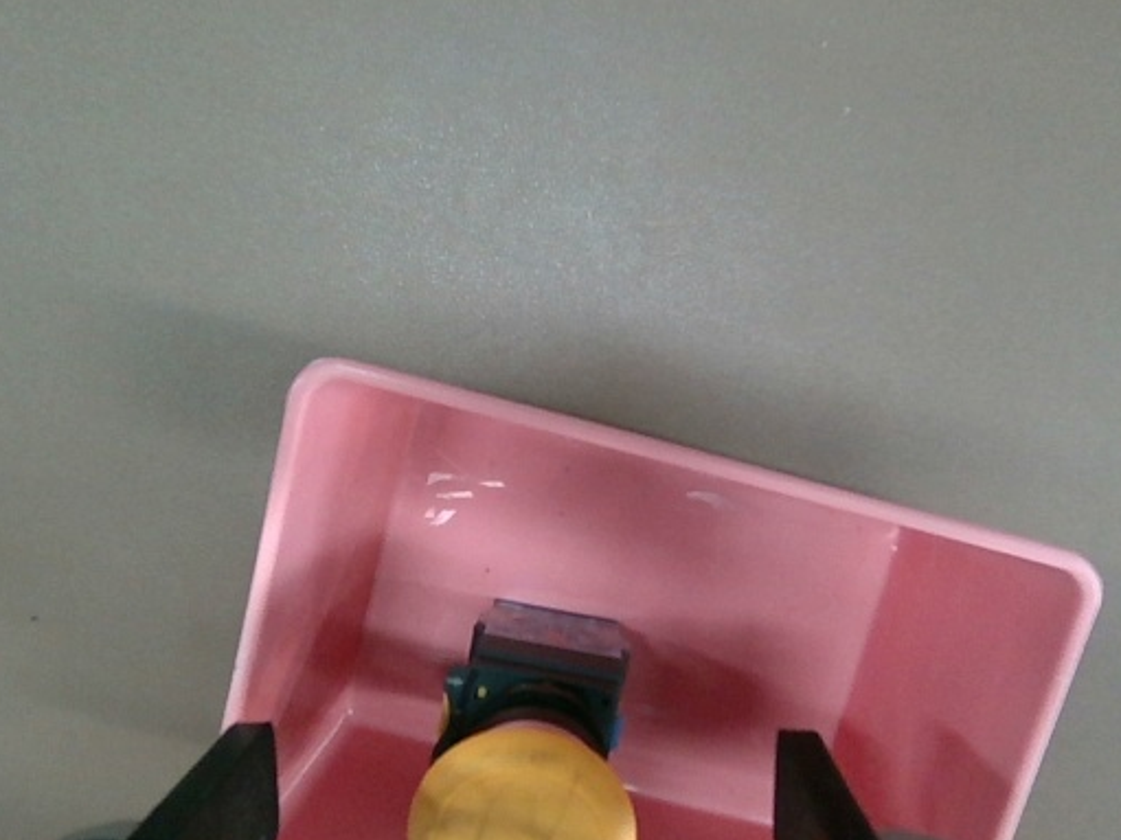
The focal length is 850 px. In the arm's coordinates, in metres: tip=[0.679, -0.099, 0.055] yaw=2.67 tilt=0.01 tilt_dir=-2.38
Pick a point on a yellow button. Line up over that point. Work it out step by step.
Yellow button: pixel (523, 823)
Spot straight below the gripper: (533, 751)
Error right in the picture ~ 0.000 m
Error up in the picture ~ -0.001 m
Picture right, in the arm's axes = (cos(yaw), sin(yaw)) = (cos(2.67), sin(2.67)) = (-0.891, 0.454)
Picture up, in the arm's axes = (-sin(yaw), cos(yaw)) = (-0.454, -0.891)
Move = error right * picture right + error up * picture up = 0.000 * (-0.891, 0.454) + (-0.001) * (-0.454, -0.891) = (0.000, 0.001) m
New position = tip + move = (0.679, -0.099) + (0.000, 0.001) = (0.679, -0.098) m
Length of the move = sqrt(0.000**2 + 0.001**2) = 0.001 m
Already lined up (within 0.02 m)? 0.001 < 0.02, so yes
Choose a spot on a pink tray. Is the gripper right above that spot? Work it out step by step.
Pink tray: pixel (782, 602)
Spot straight below the gripper: (533, 751)
Error right in the picture ~ 0.062 m
Error up in the picture ~ 0.011 m
Picture right, in the arm's axes = (cos(yaw), sin(yaw)) = (cos(2.67), sin(2.67)) = (-0.891, 0.454)
Picture up, in the arm's axes = (-sin(yaw), cos(yaw)) = (-0.454, -0.891)
Move = error right * picture right + error up * picture up = 0.062 * (-0.891, 0.454) + 0.011 * (-0.454, -0.891) = (-0.060, 0.018) m
New position = tip + move = (0.679, -0.099) + (-0.060, 0.018) = (0.619, -0.081) m
Length of the move = sqrt((-0.060)**2 + 0.018**2) = 0.063 m
Lined up (within 0.02 m)? 0.063 >= 0.02, so no
